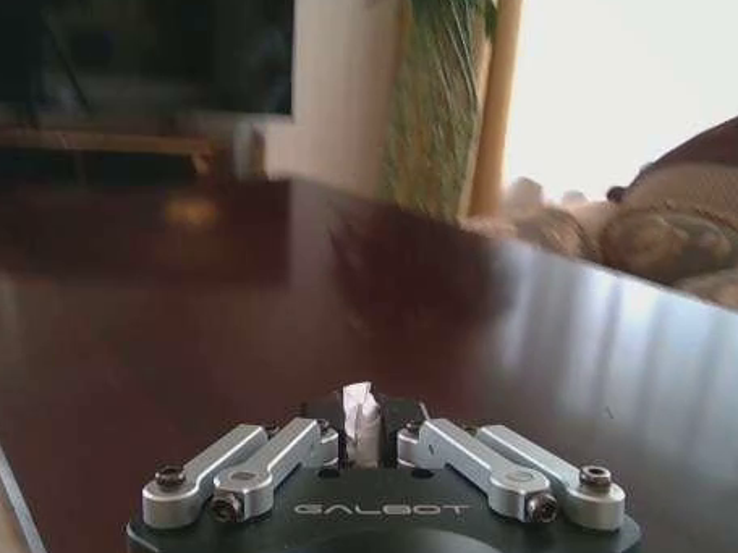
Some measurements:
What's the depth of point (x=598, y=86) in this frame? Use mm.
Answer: 2376 mm
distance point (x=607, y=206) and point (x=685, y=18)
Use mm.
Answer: 870 mm
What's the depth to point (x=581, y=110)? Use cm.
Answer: 244.5 cm
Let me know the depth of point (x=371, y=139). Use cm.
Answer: 297.9 cm
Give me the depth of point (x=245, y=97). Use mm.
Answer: 2324 mm
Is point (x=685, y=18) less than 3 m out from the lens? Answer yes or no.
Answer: yes
